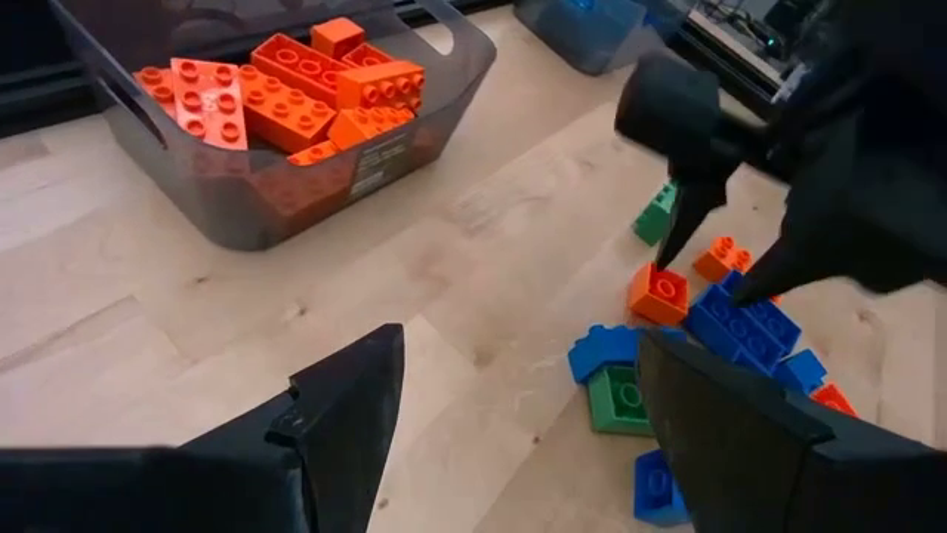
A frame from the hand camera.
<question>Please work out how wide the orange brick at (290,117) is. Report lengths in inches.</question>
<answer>1.3 inches</answer>
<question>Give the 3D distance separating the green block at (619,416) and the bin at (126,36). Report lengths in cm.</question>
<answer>33.4 centimetres</answer>
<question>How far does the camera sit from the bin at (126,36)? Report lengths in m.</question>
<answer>0.252 metres</answer>
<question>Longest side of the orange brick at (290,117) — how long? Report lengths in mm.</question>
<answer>52 millimetres</answer>
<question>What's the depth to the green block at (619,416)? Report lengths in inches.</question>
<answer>10.3 inches</answer>
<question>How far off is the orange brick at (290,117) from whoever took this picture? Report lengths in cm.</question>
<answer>28.4 centimetres</answer>
